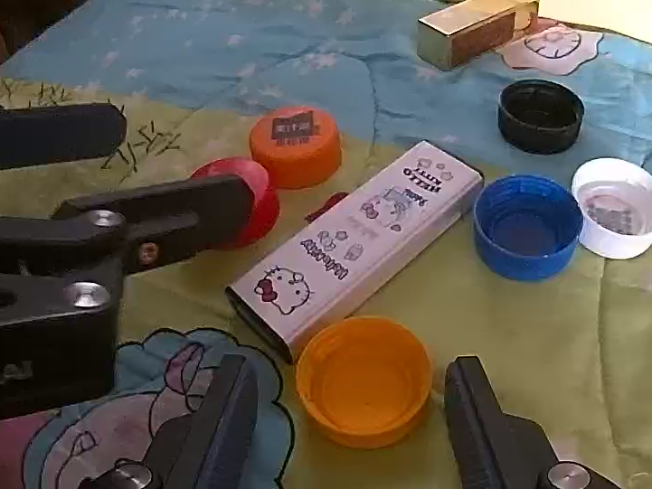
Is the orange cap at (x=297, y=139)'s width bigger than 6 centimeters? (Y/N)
N.
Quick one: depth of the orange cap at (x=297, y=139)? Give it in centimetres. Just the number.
17.7
